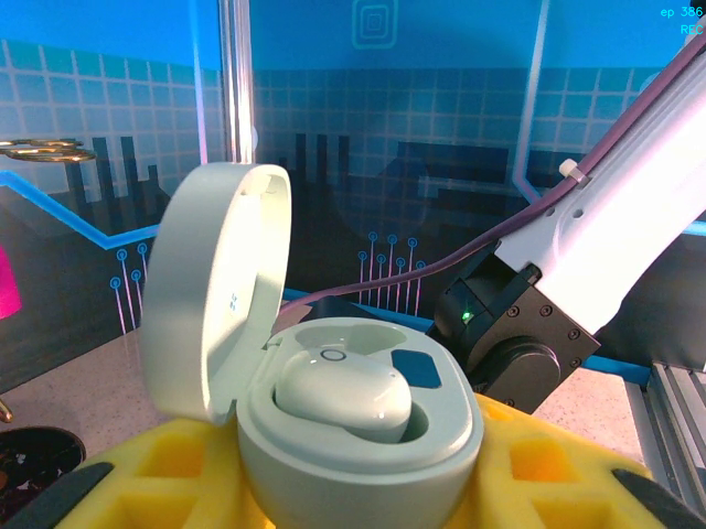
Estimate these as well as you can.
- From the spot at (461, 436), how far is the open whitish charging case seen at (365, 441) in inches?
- 0.5 inches
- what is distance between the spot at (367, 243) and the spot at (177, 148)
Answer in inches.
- 14.2 inches
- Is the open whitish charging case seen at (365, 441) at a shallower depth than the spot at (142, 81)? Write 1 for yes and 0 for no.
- 1
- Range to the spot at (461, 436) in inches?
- 2.3 inches
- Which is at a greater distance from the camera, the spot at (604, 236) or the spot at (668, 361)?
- the spot at (668, 361)
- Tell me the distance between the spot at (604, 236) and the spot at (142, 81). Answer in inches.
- 25.7 inches
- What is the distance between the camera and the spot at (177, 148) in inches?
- 27.7 inches
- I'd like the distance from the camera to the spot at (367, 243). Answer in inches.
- 30.7 inches
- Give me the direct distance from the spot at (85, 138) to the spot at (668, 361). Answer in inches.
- 34.7 inches
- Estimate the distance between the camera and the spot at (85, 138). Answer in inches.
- 22.2 inches
